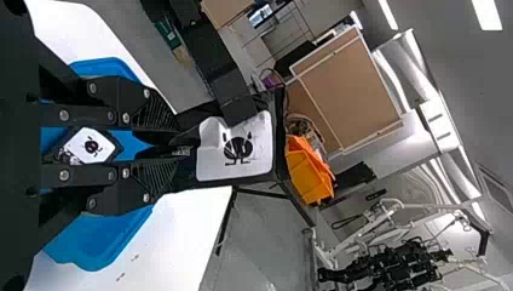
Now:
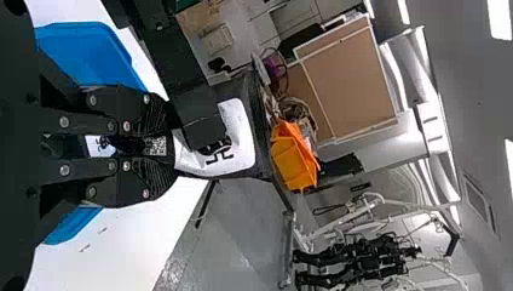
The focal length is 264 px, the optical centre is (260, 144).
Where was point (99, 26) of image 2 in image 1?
[113, 60]
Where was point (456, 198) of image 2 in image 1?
[477, 193]
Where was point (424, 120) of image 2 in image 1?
[429, 119]
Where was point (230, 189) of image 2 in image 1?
[246, 214]
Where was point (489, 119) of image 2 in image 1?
[495, 109]
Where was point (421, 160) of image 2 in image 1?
[433, 160]
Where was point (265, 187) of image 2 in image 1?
[282, 206]
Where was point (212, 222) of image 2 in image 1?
[232, 248]
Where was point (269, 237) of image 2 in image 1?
[291, 257]
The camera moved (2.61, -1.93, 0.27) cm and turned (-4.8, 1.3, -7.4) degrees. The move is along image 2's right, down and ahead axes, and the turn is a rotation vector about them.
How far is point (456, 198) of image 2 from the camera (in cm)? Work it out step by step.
Match in image 1: (477, 193)
Lens distortion: small
With the camera's turn undone = (477, 193) rotated by (4.8, -1.3, 7.4) degrees = (457, 196)
Parallax in y = 196 - 198 = -2 px, too small to triangulate
Depth by eye ≈ 474.6 cm
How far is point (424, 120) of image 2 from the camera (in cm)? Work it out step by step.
Match in image 1: (429, 119)
Lens distortion: small
With the camera's turn undone = (429, 119) rotated by (4.8, -1.3, 7.4) degrees = (425, 119)
Parallax in x = 425 - 424 = 1 px, too small to triangulate
Depth by eye ≈ 432.0 cm
